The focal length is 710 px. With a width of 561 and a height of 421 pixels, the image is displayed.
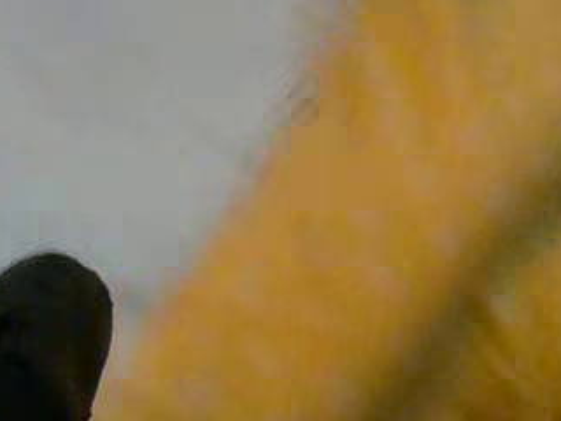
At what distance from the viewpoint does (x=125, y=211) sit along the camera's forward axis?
0.345 m

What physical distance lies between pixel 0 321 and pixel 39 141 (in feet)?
1.028

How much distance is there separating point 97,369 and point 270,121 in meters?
0.325

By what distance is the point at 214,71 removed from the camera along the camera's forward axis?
439mm

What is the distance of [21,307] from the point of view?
0.270 feet

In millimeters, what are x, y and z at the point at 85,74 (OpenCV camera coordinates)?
(-116, -80, 421)

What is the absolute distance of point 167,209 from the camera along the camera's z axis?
34.9cm

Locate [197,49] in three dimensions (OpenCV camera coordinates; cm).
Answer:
(-5.4, -10.3, 45.5)

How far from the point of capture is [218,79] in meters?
0.433

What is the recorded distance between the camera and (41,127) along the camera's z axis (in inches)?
14.97

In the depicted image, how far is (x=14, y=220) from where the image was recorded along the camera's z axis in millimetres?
332

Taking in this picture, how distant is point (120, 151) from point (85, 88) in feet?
0.200

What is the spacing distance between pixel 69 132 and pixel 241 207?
120 millimetres

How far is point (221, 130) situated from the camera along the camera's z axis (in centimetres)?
39.7

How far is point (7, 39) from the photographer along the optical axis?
17.21 inches

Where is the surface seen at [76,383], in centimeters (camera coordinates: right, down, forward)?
(-2.4, 2.0, 8.3)
